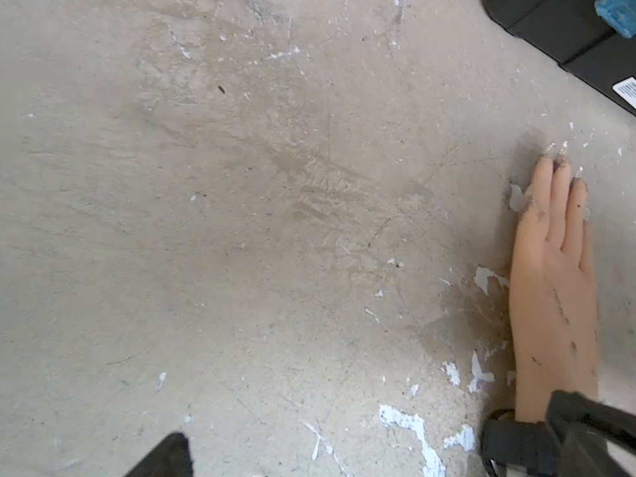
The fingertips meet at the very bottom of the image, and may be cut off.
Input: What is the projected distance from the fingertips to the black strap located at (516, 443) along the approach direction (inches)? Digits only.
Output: 3.7
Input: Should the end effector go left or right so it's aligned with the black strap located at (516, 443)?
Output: right
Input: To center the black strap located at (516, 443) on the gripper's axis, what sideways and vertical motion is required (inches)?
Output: right by 2.9, down by 4.8
